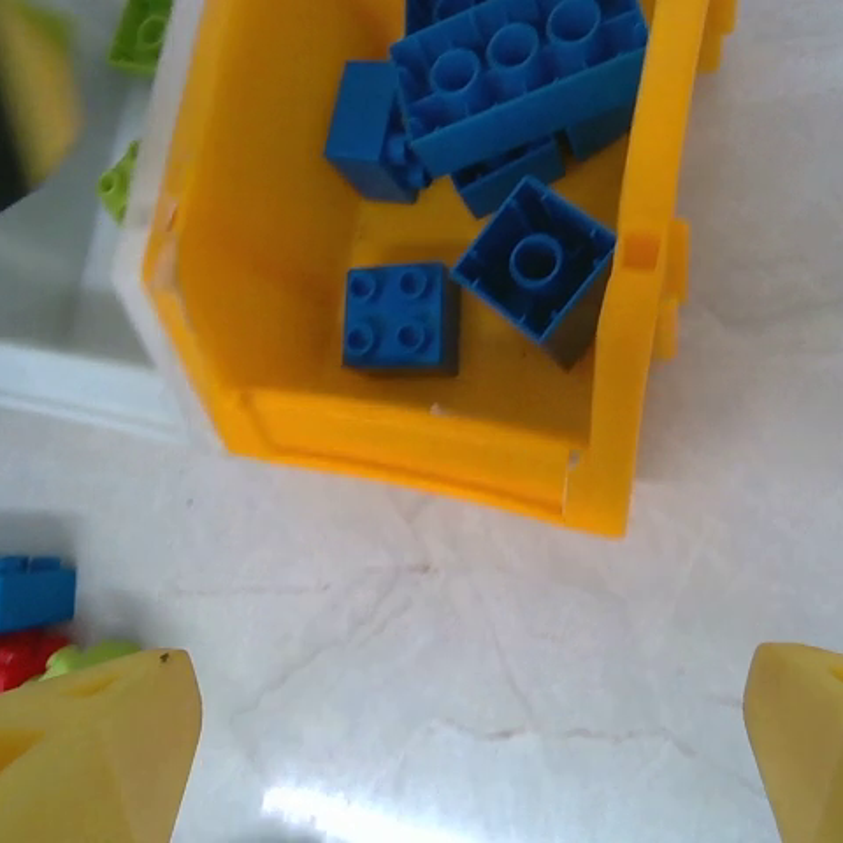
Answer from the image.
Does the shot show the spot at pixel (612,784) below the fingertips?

Yes.

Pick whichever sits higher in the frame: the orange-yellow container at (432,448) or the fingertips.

The orange-yellow container at (432,448) is higher in the frame.

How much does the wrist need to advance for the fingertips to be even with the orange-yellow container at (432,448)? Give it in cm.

Moving straight along its axis, the tool tip reaches the level of the orange-yellow container at (432,448) after 8.8 centimeters.

